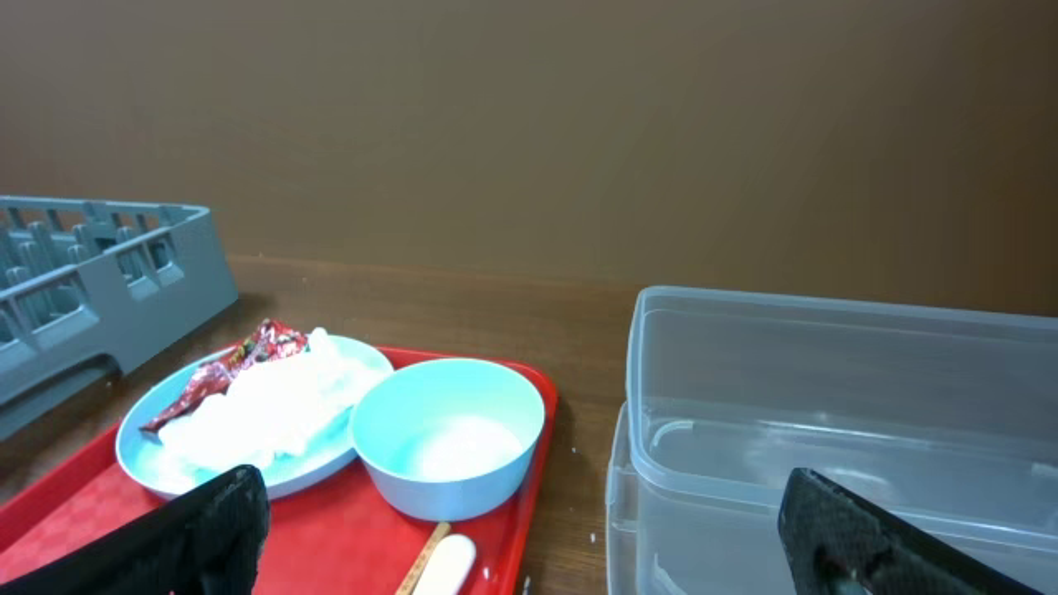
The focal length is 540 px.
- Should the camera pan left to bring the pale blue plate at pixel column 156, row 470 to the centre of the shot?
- yes
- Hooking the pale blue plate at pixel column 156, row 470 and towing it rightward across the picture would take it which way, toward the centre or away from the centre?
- toward the centre
